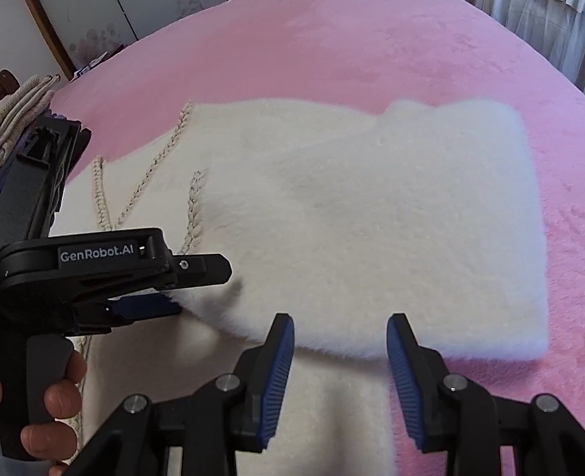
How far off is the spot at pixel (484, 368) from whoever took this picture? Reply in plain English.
13.9 cm from the camera.
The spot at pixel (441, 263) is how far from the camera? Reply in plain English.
That's 14.4 cm.
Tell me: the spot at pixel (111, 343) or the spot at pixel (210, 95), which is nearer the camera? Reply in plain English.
Should be the spot at pixel (111, 343).
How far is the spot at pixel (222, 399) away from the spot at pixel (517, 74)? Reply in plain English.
Looks like 39.9 cm.
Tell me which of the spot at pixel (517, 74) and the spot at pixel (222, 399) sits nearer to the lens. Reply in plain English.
The spot at pixel (222, 399), I think.
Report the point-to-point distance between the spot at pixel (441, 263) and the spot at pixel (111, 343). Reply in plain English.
Estimated: 25.5 cm.
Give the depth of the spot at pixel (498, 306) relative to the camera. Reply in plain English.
Looks like 12.5 cm.
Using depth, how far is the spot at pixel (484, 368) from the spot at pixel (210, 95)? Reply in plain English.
Around 45.9 cm, point to point.
